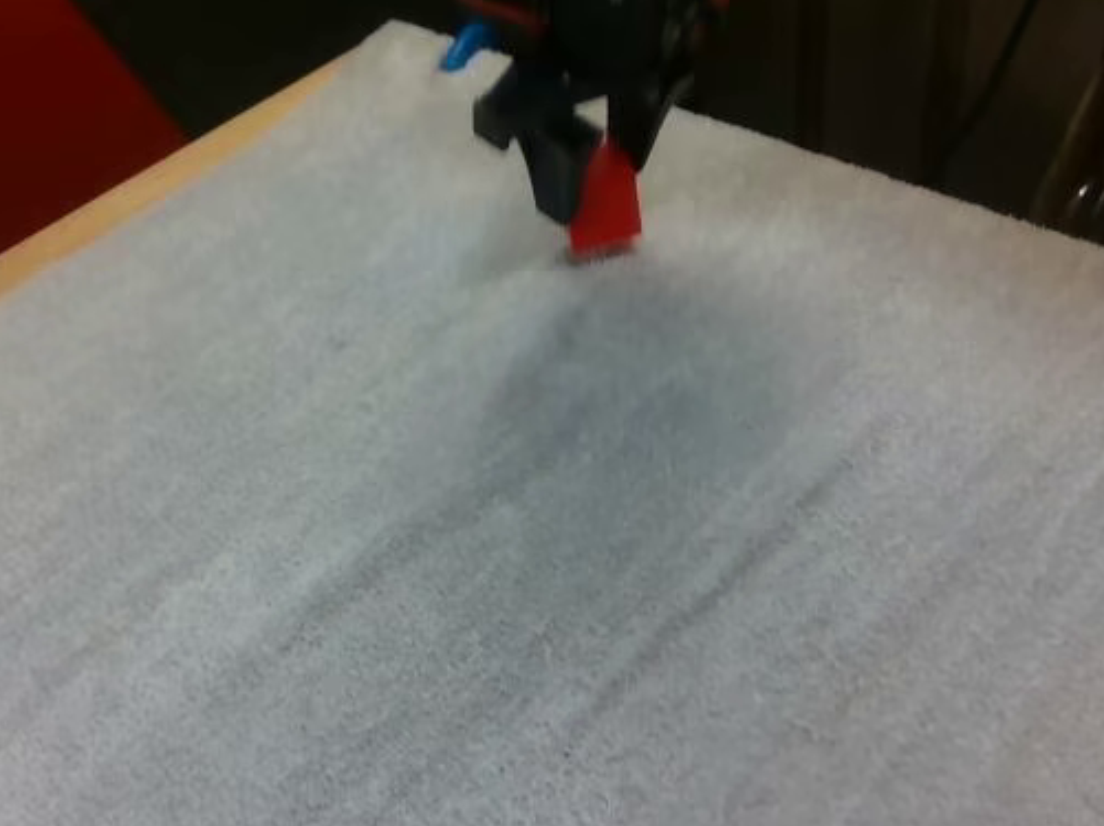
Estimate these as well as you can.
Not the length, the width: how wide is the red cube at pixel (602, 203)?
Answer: 2.7 centimeters.
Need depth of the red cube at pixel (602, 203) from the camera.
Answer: 62.6 centimeters.
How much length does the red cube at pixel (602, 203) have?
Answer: 5.6 centimeters.
